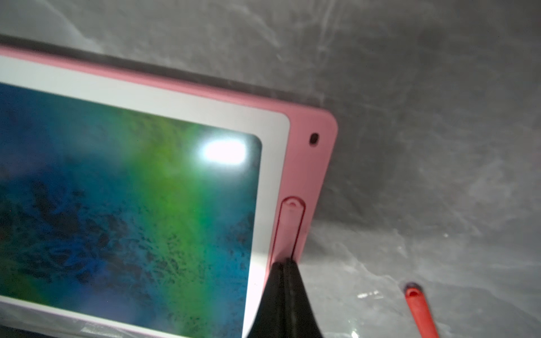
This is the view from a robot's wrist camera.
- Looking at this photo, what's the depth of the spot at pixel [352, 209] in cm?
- ~8 centimeters
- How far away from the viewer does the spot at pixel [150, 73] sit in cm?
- ~6 centimeters
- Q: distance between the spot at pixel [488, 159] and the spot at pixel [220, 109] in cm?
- ~9 centimeters
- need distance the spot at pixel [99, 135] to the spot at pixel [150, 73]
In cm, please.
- ~3 centimeters
